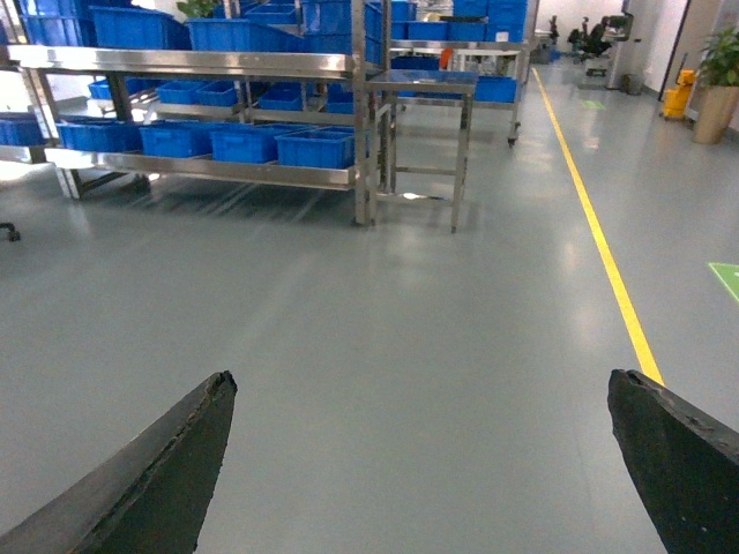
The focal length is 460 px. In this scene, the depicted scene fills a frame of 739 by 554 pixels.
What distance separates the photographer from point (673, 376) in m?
1.588

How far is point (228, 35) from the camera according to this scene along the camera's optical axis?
7.445 feet

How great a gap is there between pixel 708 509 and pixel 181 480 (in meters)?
0.086

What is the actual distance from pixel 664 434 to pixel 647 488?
0.043 feet

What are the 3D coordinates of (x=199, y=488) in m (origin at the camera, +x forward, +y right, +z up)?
(0.085, -0.033, -0.037)

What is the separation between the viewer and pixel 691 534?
3.05 inches

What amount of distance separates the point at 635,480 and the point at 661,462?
0.010m

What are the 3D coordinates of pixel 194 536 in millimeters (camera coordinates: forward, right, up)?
(86, -34, -46)

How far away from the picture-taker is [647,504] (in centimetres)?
8.8

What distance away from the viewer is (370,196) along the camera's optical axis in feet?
8.528

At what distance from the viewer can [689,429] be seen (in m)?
0.079

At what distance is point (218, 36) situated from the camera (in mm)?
2287

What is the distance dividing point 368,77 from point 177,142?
3.753 ft

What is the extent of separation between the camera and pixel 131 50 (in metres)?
2.364

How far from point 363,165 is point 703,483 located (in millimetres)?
2518

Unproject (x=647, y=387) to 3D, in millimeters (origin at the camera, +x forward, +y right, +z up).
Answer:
(92, 54, -20)

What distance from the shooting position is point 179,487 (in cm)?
7.7

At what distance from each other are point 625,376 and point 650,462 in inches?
0.72
